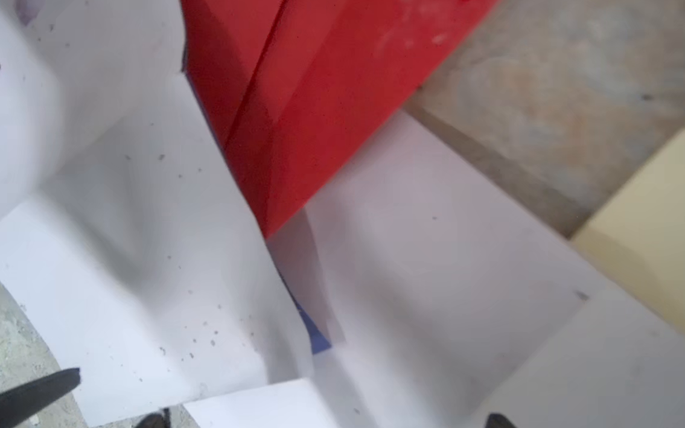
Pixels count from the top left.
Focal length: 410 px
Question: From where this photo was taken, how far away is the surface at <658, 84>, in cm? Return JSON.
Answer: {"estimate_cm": 9.6}

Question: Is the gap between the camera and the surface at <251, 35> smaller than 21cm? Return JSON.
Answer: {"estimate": true}

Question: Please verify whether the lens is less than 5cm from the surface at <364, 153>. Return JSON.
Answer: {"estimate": false}

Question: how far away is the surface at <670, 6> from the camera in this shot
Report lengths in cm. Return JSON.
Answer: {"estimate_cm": 9.2}

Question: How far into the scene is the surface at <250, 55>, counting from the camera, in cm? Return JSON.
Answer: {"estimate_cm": 12.1}

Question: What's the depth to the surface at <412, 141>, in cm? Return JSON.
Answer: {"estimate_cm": 11.1}

